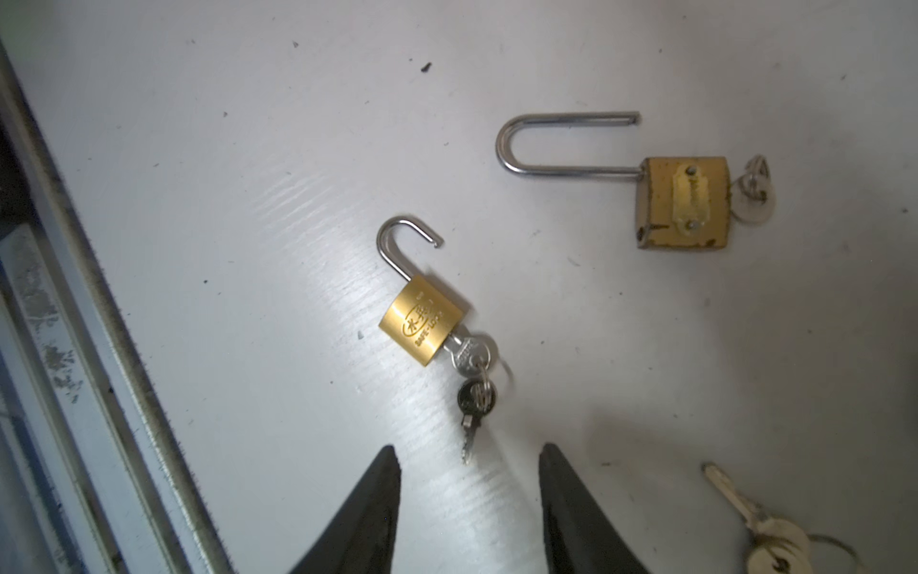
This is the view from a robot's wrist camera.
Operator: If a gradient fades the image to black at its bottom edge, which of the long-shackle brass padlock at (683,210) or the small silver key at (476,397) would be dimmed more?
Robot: The small silver key.
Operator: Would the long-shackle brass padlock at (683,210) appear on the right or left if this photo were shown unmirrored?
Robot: Right.
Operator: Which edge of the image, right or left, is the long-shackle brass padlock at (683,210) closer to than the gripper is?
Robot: Right.
